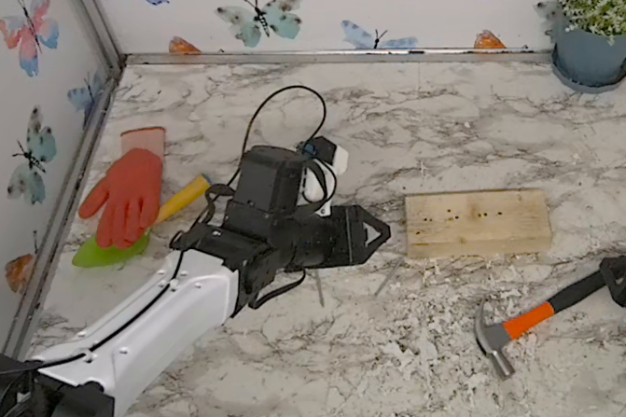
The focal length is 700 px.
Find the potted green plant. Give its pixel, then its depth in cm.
(601, 20), 109.1 cm
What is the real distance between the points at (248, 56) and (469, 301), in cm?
61.9
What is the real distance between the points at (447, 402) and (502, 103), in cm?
50.0
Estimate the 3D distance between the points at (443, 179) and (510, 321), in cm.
24.4
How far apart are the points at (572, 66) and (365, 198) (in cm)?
41.4
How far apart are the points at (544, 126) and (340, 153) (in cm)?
44.1
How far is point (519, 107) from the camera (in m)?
1.167
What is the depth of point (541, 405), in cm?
86.2
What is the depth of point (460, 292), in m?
0.956
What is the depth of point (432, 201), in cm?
100.0
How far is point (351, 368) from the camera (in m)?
0.891
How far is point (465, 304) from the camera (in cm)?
94.2
